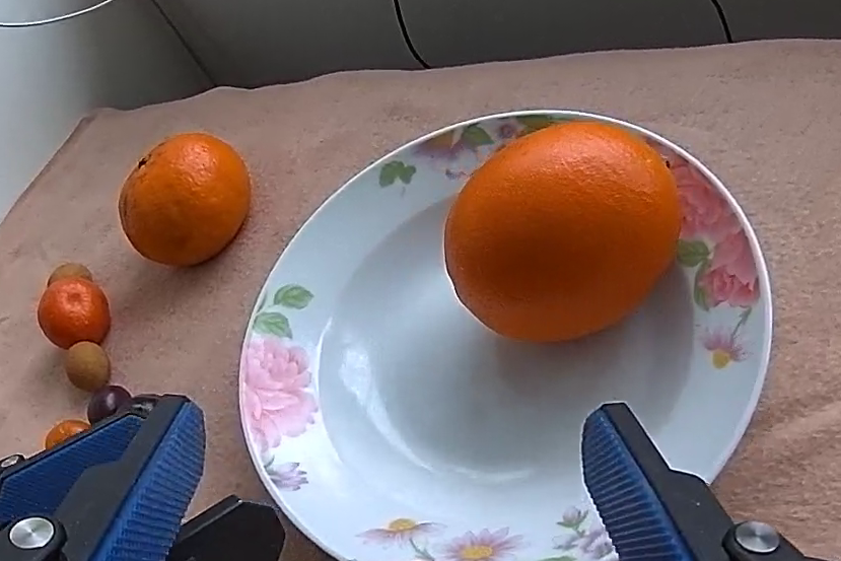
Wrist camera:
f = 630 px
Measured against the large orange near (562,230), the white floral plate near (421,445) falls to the left in the image.
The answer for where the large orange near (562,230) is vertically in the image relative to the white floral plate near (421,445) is up.
